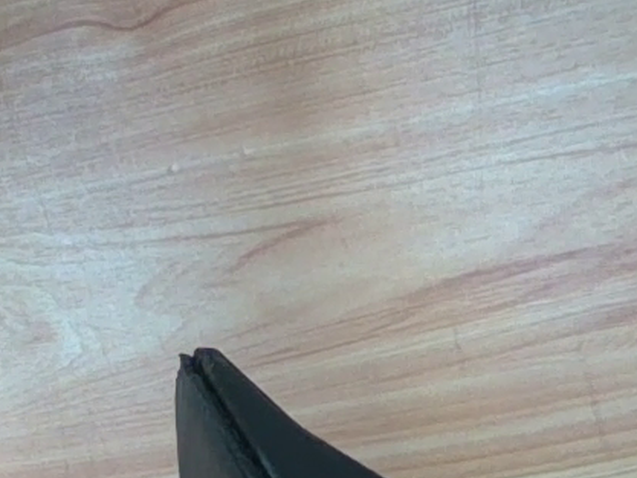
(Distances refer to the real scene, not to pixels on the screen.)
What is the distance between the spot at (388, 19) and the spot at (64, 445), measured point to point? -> About 15.0 centimeters.
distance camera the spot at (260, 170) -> About 25.8 centimeters.
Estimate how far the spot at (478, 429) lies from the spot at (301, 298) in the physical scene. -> About 5.9 centimeters.
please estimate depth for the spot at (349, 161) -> About 25.7 centimeters.
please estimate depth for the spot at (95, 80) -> About 25.0 centimeters.
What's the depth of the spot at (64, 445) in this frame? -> About 28.5 centimeters.
